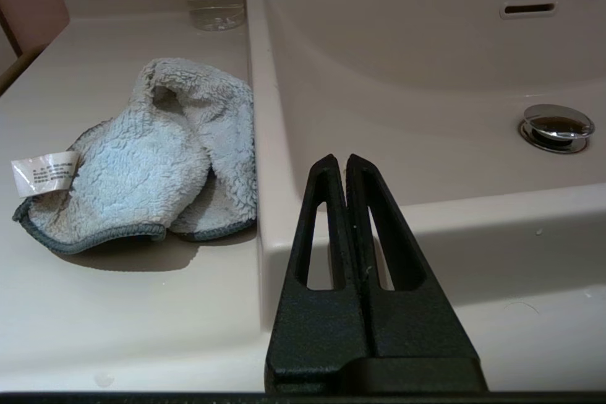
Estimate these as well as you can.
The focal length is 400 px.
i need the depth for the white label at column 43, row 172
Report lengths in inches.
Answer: 8.1 inches
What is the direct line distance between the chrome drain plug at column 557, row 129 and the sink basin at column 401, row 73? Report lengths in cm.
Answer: 16.5 centimeters
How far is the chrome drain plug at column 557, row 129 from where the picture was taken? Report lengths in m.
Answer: 0.387 meters
